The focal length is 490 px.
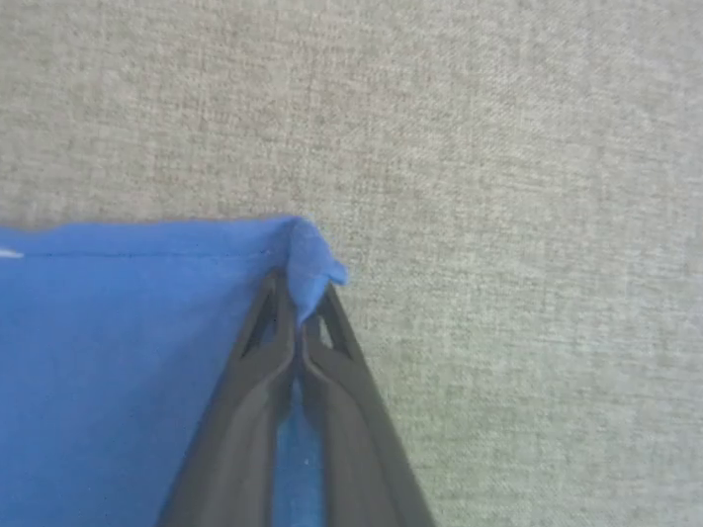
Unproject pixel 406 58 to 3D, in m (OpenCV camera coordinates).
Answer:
(0.014, -0.053, 0.126)

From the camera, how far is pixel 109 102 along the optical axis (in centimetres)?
10.9

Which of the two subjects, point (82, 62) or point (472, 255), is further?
point (472, 255)

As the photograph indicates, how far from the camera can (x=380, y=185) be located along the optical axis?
0.126 metres

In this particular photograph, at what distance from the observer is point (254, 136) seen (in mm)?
118

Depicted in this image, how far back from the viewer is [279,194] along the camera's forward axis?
4.69 inches

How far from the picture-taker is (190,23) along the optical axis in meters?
0.113

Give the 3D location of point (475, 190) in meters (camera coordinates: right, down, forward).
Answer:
(0.031, -0.019, 0.132)

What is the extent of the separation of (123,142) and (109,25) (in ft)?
0.097

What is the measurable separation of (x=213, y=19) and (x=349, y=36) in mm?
35

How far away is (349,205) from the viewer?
0.124 metres

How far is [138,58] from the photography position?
110 millimetres

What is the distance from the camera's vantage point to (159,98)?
11.2 centimetres

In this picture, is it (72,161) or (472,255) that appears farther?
(472,255)

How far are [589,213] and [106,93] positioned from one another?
126 millimetres

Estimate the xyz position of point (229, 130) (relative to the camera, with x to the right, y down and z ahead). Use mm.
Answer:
(-30, -33, 116)

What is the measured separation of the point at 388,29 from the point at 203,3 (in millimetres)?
47

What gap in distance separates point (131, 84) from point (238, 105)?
0.027m

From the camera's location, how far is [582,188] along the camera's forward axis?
13.4 centimetres

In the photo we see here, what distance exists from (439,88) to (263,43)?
0.154ft

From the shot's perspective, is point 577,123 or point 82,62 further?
point 577,123
